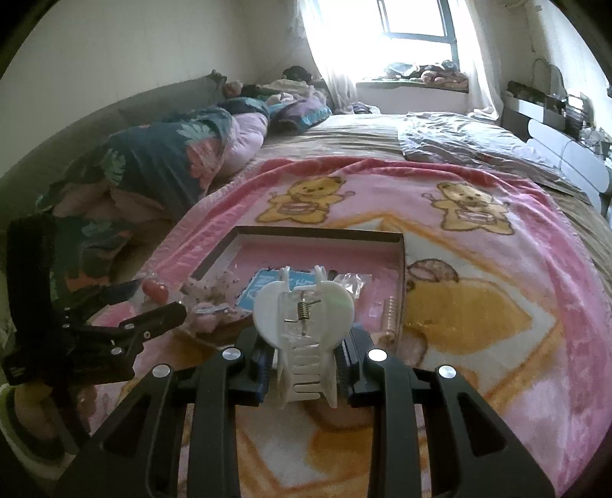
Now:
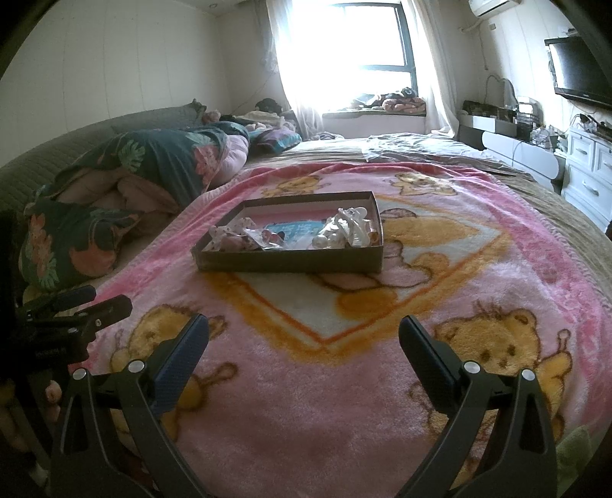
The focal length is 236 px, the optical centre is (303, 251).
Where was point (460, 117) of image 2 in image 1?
[505, 99]
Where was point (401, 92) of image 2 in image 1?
[441, 65]
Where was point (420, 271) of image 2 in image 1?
hidden
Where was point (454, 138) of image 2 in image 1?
[498, 121]
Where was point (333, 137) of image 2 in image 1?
[367, 109]
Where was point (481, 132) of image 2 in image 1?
[527, 119]
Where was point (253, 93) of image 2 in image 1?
[279, 60]
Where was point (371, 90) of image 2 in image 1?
[409, 61]
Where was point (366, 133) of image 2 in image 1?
[404, 108]
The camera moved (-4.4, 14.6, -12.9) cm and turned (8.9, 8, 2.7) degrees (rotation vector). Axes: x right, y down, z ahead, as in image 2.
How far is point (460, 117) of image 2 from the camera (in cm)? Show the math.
Match in image 1: (505, 99)
Lens distortion: too large to triangulate
Depth ≈ 197.8 cm
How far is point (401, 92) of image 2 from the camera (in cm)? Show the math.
Match in image 1: (441, 65)
Lens distortion: too large to triangulate
Depth ≈ 220.7 cm
